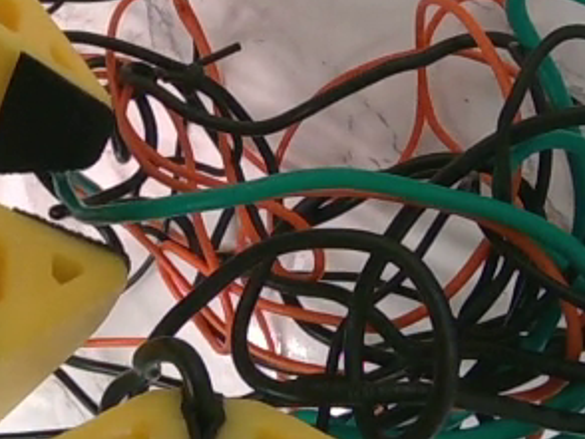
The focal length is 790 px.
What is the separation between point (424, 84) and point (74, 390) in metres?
0.13

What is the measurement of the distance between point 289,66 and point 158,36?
1.76 inches

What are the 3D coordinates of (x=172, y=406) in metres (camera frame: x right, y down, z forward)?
(-0.013, 0.020, 0.088)

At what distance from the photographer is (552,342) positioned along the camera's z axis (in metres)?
0.12

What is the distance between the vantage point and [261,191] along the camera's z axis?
11.5 centimetres

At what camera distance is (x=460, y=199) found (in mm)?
108

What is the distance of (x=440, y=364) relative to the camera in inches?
4.13

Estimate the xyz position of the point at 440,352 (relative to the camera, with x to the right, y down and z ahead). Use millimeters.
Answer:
(18, 17, 105)

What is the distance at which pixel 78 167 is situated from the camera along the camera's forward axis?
5.76 inches

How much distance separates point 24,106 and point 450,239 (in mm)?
91

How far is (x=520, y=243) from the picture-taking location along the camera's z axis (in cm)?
11.5

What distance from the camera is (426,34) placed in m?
0.17

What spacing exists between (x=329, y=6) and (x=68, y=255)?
10.5 centimetres

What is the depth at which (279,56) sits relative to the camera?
0.630 feet

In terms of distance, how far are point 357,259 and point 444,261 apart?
20 mm

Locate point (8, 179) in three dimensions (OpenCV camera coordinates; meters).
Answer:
(-0.092, -0.013, 0.245)

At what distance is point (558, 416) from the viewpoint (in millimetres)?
115
